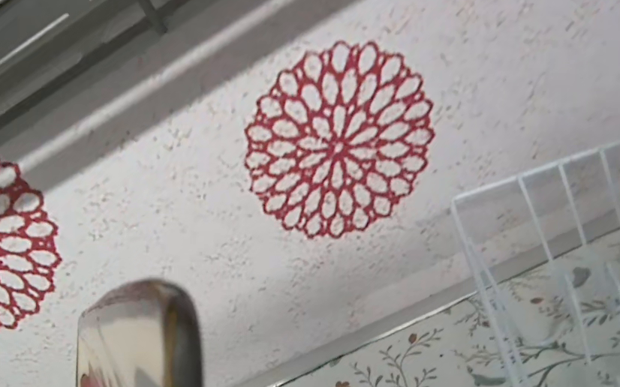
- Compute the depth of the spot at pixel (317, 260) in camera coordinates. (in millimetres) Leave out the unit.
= 521
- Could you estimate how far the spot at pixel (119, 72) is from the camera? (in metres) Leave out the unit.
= 0.408
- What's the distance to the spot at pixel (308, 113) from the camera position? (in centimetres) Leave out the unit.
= 46.2
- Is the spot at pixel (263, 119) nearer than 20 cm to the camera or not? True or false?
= False
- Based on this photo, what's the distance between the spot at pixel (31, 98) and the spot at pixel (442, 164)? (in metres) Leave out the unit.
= 0.362
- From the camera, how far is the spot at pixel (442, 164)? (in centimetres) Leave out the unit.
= 51.1
